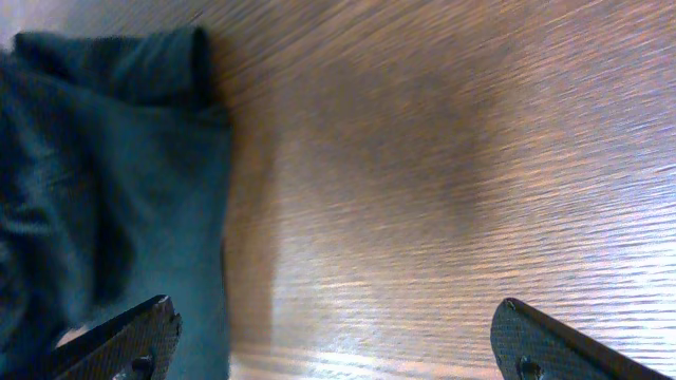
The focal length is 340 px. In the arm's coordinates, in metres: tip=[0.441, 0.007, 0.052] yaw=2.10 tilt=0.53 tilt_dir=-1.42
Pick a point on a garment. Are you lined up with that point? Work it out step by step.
Garment: pixel (116, 130)
Where the gripper would land: (402, 241)
Offset right in the picture ≈ -0.139 m
Offset up in the picture ≈ 0.044 m
Picture right, in the arm's axes = (cos(yaw), sin(yaw)) = (cos(2.10), sin(2.10)) = (-0.505, 0.863)
Picture up, in the arm's axes = (-sin(yaw), cos(yaw)) = (-0.863, -0.505)
Move = offset right * picture right + offset up * picture up = -0.139 * (-0.505, 0.863) + 0.044 * (-0.863, -0.505) = (0.032, -0.142) m
Goal = tip + move = (0.441, 0.007) + (0.032, -0.142) = (0.473, -0.135) m
Distance to move = sqrt(0.032^2 + (-0.142)^2) = 0.146 m
Lined up (within 0.02 m)? 0.146 >= 0.02, so no
